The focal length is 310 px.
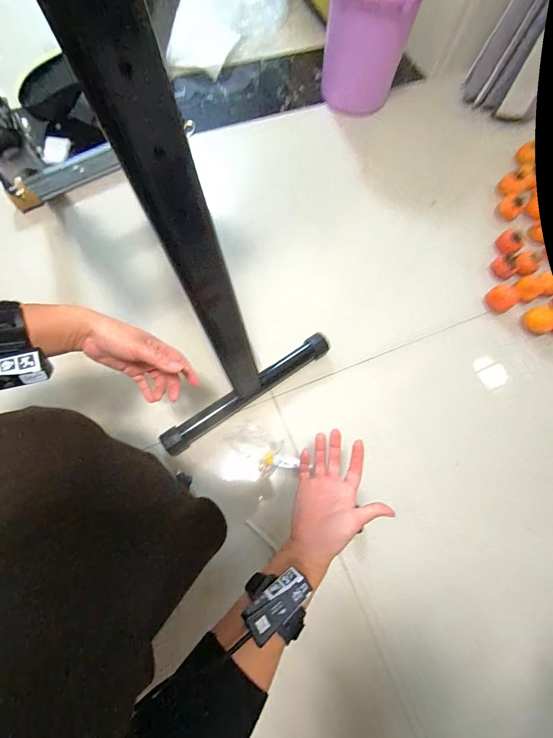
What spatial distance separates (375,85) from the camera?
0.850 m

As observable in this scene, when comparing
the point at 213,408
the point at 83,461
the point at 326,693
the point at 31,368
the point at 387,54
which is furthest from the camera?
the point at 387,54

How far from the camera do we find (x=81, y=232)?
79.7 centimetres

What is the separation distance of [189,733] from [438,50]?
1597 mm

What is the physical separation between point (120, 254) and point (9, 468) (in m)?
0.606

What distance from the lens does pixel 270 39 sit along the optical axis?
99.2cm

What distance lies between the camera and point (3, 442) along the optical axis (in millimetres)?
342

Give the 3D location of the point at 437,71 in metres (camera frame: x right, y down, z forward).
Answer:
(0.522, -0.963, 1.017)

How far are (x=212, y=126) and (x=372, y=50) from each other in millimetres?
454

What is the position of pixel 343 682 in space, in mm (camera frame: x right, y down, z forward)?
(150, 701, 703)

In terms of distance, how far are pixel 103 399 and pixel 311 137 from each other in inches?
37.32

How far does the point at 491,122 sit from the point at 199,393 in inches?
46.14

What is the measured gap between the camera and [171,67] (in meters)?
0.948

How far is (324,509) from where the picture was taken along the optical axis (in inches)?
16.18

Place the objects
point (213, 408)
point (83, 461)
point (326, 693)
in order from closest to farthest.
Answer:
point (83, 461) < point (213, 408) < point (326, 693)

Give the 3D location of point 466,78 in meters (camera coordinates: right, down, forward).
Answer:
(0.584, -0.892, 0.964)

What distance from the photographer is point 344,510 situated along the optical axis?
400 millimetres

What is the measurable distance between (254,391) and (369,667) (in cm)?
68.8

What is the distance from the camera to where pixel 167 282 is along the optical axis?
781 millimetres

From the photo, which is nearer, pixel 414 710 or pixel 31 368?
pixel 31 368

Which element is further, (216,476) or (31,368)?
(216,476)

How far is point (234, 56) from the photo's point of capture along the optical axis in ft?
3.179
